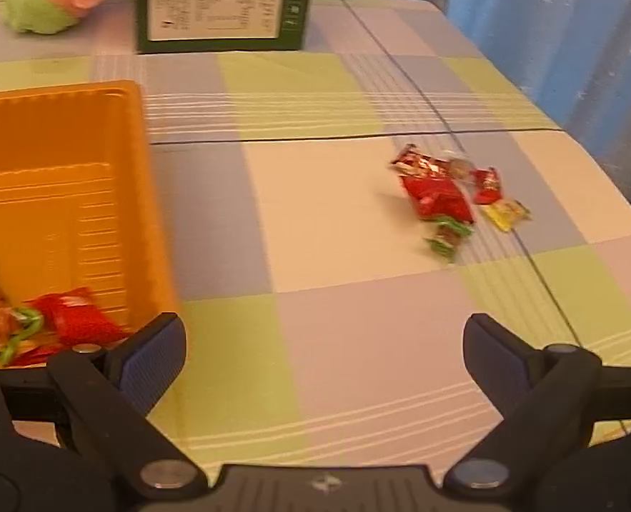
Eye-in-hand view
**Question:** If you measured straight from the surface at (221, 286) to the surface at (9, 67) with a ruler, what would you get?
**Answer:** The distance of the surface at (221, 286) from the surface at (9, 67) is about 38.9 cm.

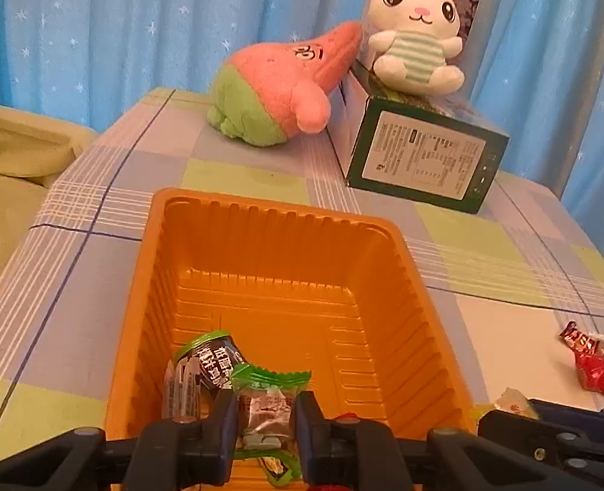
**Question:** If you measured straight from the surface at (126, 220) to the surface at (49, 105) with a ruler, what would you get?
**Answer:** The distance of the surface at (126, 220) from the surface at (49, 105) is about 93.4 cm.

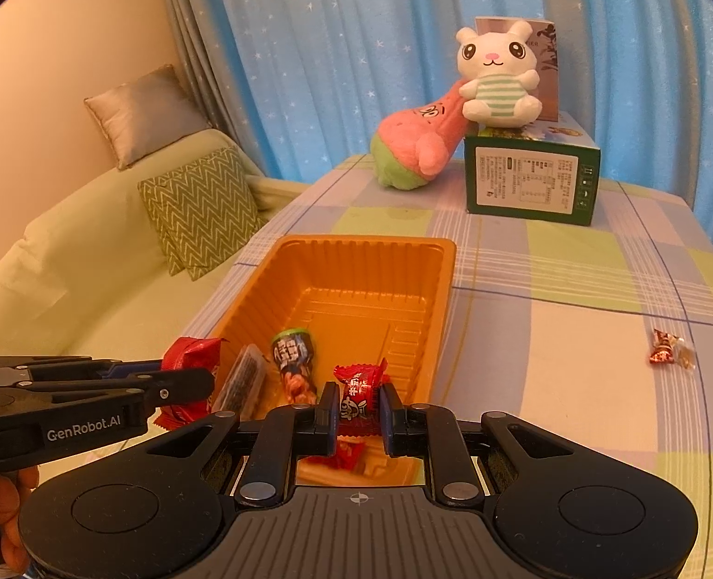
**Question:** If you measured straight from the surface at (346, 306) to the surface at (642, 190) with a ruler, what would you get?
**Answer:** The distance of the surface at (346, 306) from the surface at (642, 190) is about 64.1 cm.

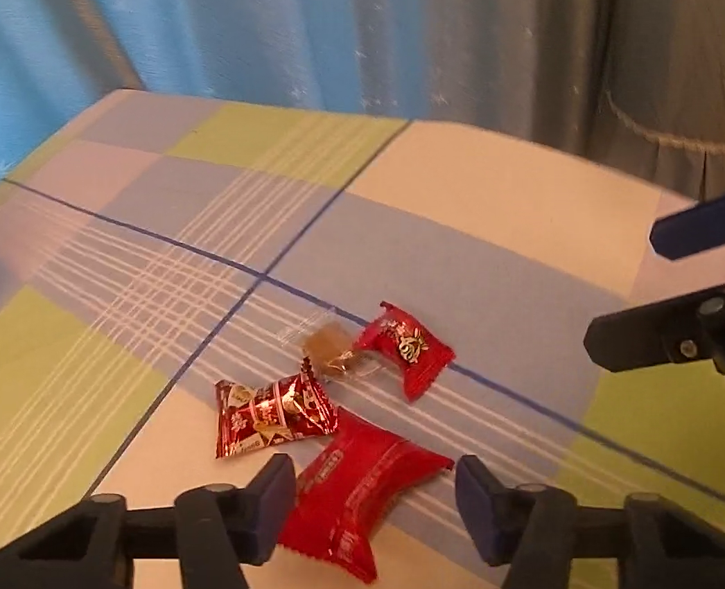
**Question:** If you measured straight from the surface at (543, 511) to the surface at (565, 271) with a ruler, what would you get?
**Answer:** The distance of the surface at (543, 511) from the surface at (565, 271) is about 17.7 cm.

